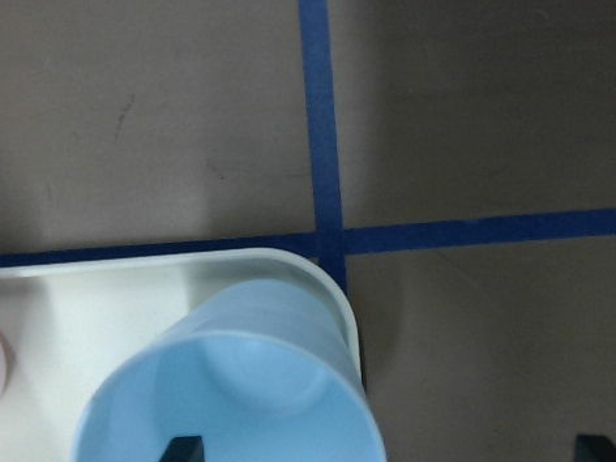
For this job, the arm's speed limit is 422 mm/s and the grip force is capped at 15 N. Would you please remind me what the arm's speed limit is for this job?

422 mm/s.

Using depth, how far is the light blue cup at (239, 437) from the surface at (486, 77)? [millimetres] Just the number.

146

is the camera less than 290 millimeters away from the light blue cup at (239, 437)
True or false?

True

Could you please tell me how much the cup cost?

Sorry, the photo can't show that.

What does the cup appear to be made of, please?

Probably plastic.

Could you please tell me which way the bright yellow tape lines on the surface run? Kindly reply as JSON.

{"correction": "The tape lines are blue, not yellow", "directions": ["roughly vertical", "roughly horizontal"]}

